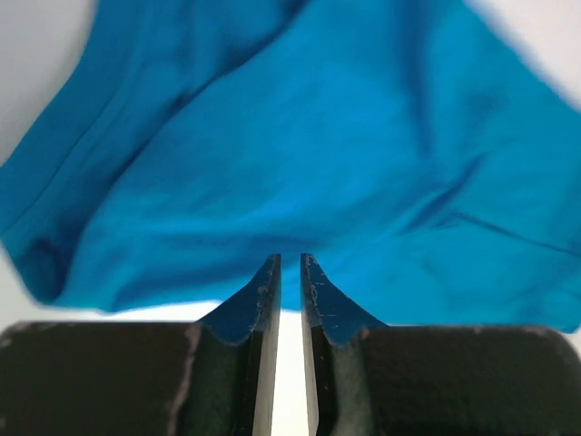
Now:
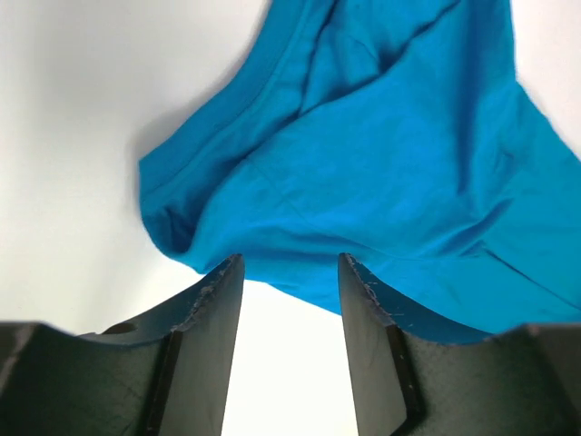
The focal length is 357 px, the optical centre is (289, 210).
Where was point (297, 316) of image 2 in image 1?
hidden
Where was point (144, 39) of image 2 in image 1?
out of view
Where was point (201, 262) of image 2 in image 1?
[105, 299]
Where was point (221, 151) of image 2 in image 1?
[94, 158]
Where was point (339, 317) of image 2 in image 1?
[304, 317]
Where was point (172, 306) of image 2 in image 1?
on the gripper
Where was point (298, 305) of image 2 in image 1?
hidden
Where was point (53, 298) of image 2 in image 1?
out of view
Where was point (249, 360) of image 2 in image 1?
hidden
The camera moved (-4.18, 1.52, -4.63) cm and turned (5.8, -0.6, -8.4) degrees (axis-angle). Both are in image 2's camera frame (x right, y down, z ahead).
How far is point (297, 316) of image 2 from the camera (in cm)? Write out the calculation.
Match in image 1: hidden, so can't triangulate
Depth by eye ≈ 27.9 cm
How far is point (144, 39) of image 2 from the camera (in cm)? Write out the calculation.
Match in image 1: out of view, so can't triangulate
Depth by eye ≈ 17.7 cm
